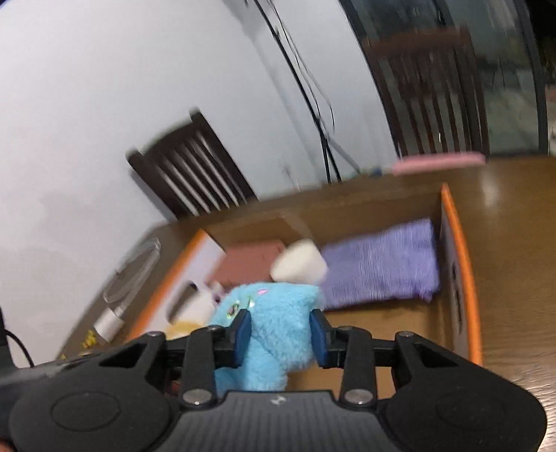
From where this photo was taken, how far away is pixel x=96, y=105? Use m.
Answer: roughly 0.651 metres
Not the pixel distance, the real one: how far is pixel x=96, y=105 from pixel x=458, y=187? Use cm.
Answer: roughly 92.5 centimetres
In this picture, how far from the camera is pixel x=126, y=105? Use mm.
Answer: roughly 746 millimetres
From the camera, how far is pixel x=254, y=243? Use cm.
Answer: roughly 37.3 centimetres
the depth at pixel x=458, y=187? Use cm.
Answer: roughly 32.8 centimetres
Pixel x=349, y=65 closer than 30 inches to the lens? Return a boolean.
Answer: false
